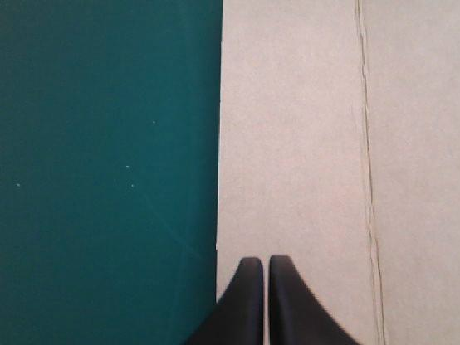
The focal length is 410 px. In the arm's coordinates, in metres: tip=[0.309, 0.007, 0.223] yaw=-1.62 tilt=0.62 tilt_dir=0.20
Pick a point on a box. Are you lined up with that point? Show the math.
Box: pixel (415, 165)
Going straight down, the gripper lands at: (310, 278)
Error right in the image: about 0.079 m
Error up in the image: about 0.078 m
Image right, in the arm's axes = (cos(yaw), sin(yaw)) = (cos(-1.62), sin(-1.62)) = (-0.049, -0.999)
Image up, in the arm's axes = (-sin(yaw), cos(yaw)) = (0.999, -0.049)
Move = error right * image right + error up * image up = 0.079 * (-0.049, -0.999) + 0.078 * (0.999, -0.049) = (0.074, -0.083) m
Target = tip + move = (0.309, 0.007) + (0.074, -0.083) = (0.383, -0.076) m
Length of the move = sqrt(0.074^2 + (-0.083)^2) = 0.111 m
Lined up (within 0.02 m)? 0.111 >= 0.02, so no
